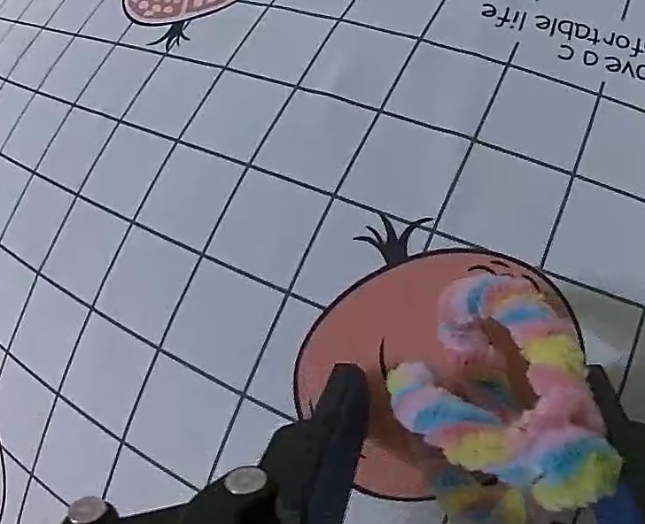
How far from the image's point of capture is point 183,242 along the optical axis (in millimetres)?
157

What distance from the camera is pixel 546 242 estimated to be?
0.130 meters

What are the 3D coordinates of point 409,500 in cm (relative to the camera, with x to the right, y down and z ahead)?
(1.8, 5.7, 12.1)

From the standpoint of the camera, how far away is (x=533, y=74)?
0.146 m

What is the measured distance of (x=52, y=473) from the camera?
147 millimetres

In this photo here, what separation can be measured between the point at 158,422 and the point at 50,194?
0.092 metres

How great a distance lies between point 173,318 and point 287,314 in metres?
0.035

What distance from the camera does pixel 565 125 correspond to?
139 millimetres

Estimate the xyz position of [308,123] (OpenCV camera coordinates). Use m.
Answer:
(-0.005, -0.041, 0.159)

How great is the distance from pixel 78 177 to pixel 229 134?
60 mm

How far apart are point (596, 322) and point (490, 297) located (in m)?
0.036

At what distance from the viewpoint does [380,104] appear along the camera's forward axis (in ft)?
0.509

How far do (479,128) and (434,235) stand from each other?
0.034 metres

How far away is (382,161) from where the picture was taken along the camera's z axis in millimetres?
149

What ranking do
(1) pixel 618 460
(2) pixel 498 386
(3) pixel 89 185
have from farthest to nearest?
(3) pixel 89 185 → (2) pixel 498 386 → (1) pixel 618 460

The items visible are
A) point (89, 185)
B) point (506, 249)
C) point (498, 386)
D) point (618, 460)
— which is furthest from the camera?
point (89, 185)

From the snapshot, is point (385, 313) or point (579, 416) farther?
point (385, 313)

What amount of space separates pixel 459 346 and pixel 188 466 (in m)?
0.079

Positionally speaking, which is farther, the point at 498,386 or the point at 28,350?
the point at 28,350

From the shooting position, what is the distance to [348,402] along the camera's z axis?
10.4 cm

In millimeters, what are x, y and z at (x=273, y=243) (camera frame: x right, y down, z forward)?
(-14, -5, 150)

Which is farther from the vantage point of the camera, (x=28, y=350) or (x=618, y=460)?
(x=28, y=350)

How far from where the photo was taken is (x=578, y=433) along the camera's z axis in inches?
3.12
